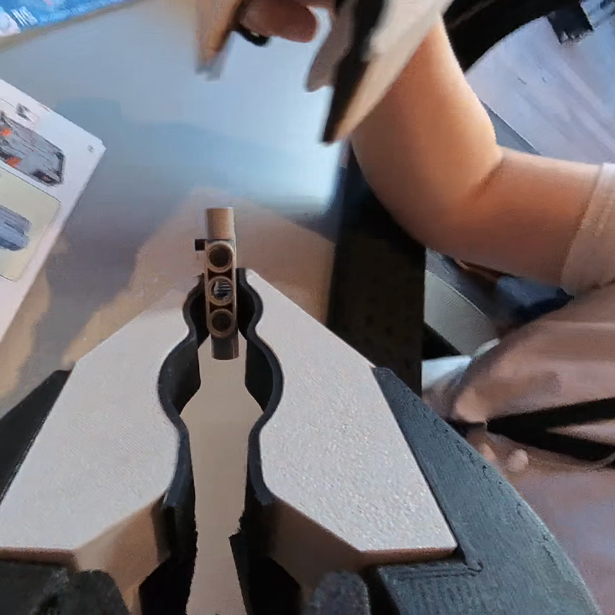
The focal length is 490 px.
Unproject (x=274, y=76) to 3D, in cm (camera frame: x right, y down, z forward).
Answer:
(-3.6, -21.5, 45.8)

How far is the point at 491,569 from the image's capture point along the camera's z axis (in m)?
0.066

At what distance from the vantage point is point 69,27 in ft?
1.065

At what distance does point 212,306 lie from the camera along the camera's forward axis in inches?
4.65

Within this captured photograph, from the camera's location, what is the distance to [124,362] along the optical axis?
93 millimetres

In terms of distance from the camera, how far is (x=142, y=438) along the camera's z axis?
0.251 feet

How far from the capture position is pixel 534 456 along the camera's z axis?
1.374 ft

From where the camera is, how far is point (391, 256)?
453mm

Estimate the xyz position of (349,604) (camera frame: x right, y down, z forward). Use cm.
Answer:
(0.4, 3.5, 5.8)

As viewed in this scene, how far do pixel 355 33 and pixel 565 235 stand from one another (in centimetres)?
32.1

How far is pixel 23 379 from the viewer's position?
0.779ft

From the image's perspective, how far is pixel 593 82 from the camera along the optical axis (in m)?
3.976

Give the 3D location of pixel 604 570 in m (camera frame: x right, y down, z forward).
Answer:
(0.184, 0.169, 0.342)

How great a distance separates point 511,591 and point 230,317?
0.078 meters
